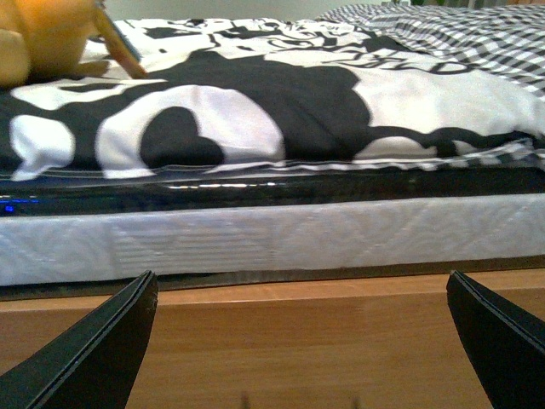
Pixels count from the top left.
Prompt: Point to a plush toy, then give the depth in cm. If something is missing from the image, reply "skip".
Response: (43, 34), 29.7 centimetres

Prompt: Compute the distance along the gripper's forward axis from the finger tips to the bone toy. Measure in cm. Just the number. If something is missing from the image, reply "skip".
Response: skip

